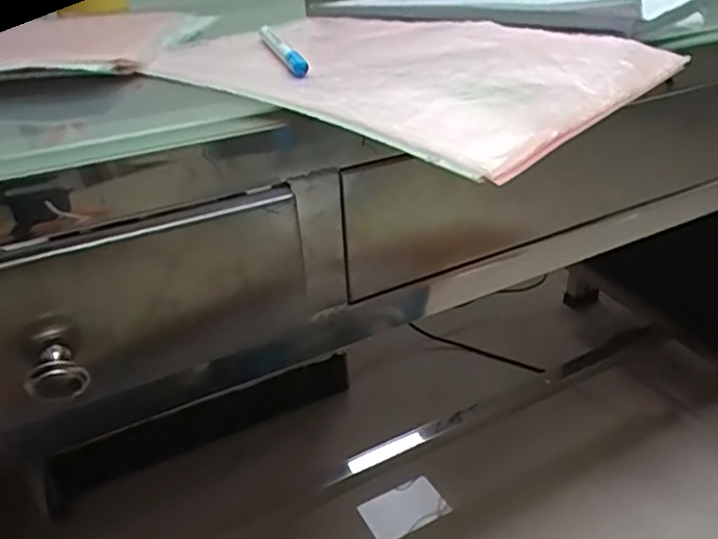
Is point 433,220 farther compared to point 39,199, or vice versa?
point 433,220

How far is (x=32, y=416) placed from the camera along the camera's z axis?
0.284 m

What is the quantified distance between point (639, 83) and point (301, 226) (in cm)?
19.4

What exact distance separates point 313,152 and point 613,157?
0.231 meters

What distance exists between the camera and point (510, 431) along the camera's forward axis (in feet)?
3.364

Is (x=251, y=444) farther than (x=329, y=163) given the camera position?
Yes

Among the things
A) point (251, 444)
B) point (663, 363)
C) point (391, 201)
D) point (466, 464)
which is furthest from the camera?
point (663, 363)

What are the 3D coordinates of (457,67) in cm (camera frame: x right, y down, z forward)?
(5.5, -11.3, 34.1)

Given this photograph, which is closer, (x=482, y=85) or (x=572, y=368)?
(x=482, y=85)

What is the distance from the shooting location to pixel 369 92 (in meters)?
0.309

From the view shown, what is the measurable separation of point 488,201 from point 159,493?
889 millimetres

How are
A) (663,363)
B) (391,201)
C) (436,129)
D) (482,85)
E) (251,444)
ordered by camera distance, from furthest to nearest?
(663,363)
(251,444)
(391,201)
(482,85)
(436,129)

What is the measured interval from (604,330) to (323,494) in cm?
89.8

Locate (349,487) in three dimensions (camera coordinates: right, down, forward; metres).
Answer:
(-0.015, 0.322, 0.900)

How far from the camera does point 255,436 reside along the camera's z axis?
1.156 meters

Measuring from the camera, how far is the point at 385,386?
128.8 centimetres

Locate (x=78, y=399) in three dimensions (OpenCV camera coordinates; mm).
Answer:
(-136, 63, 295)

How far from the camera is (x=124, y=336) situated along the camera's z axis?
12.37 inches

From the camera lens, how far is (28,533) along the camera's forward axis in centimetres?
95.9

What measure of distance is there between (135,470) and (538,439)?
2.301 ft

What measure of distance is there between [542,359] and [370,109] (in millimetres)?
1308

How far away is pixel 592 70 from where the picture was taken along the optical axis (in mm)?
334

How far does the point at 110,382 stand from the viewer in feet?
1.027
